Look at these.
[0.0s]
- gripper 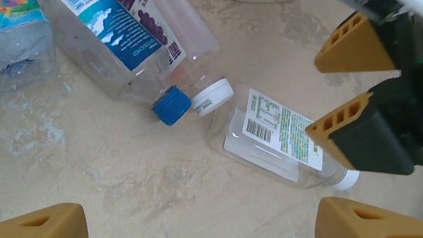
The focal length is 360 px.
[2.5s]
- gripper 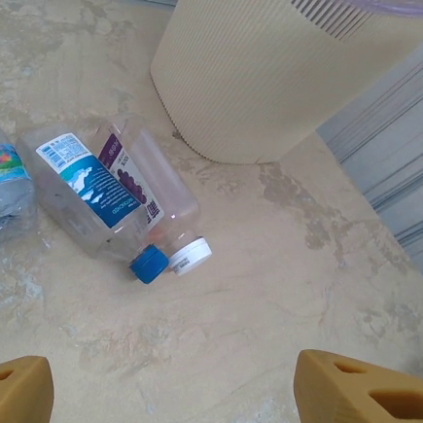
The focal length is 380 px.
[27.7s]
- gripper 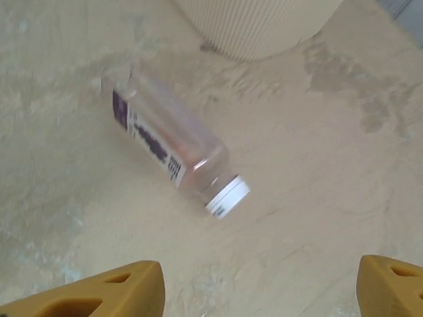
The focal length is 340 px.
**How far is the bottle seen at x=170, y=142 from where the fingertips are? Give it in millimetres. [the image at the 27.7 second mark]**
205 millimetres

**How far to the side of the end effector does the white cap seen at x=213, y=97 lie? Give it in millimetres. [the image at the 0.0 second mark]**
Right by 13 millimetres

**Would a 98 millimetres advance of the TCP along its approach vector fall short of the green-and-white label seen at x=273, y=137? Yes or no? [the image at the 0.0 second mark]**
Yes

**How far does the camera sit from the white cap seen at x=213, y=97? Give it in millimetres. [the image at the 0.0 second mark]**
316 millimetres

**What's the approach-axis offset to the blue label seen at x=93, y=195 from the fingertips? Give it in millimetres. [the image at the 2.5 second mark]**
220 millimetres

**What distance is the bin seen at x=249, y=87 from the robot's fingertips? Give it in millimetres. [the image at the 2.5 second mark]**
368 millimetres

